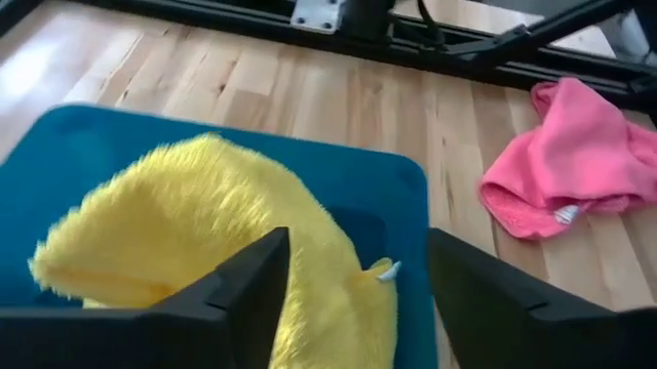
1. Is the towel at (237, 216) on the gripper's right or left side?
left
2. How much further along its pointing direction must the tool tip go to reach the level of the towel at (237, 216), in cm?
3.5
